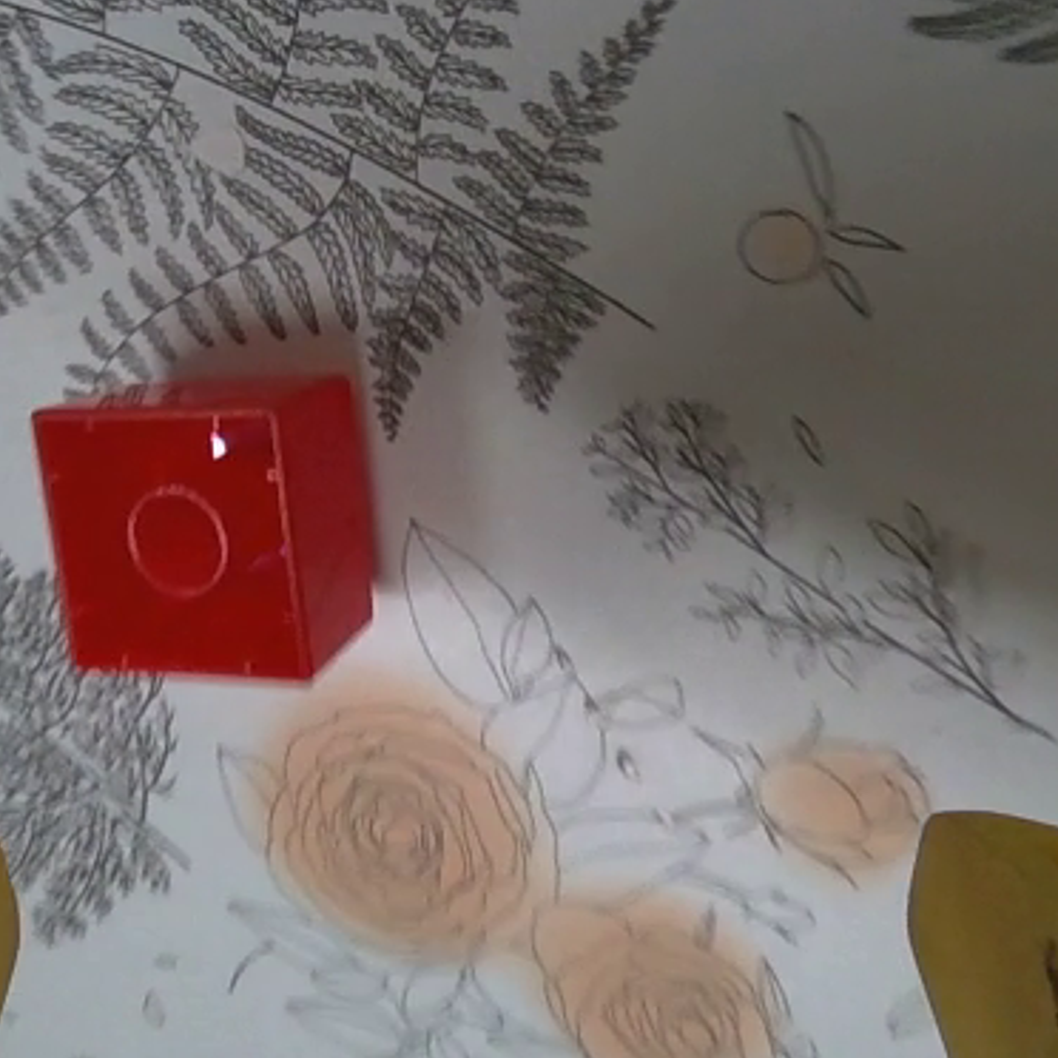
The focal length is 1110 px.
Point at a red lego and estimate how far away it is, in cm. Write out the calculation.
Pixel: (209, 504)
Edge pixels: (55, 550), (372, 516)
Apparent span = √((372 - 55)² + (550 - 516)²) = 319 px
Actual span ≈ 3.7 cm
Distance from the camera = focal length × actual span / apparent span = 1110 × 3.7 / 319 = 12.9 cm
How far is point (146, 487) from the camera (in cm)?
12.4
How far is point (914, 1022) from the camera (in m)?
0.133
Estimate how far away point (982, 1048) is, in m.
0.084
